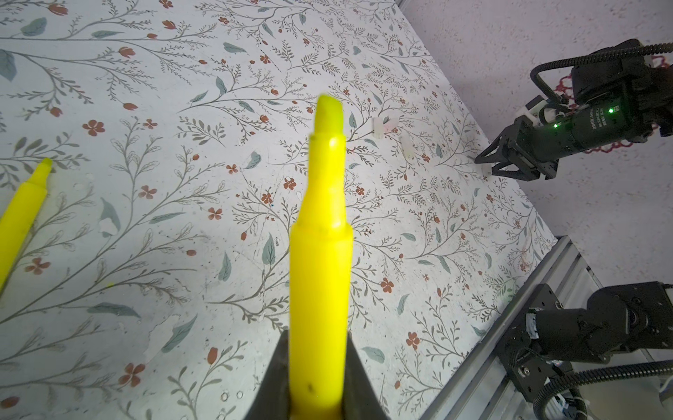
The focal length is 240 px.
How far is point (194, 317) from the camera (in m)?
0.202
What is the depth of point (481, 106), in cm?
61.0
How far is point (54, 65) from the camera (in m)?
0.234
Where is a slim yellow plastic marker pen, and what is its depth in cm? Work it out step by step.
Position in the image: (321, 235)
Edges: (290, 257), (351, 258)
Apparent span = √((351 - 290)² + (258 - 257)²) = 61 px
True span ≈ 1.4 cm
Depth = focal length · true span / apparent span = 240 · 1.4 / 61 = 5.5 cm
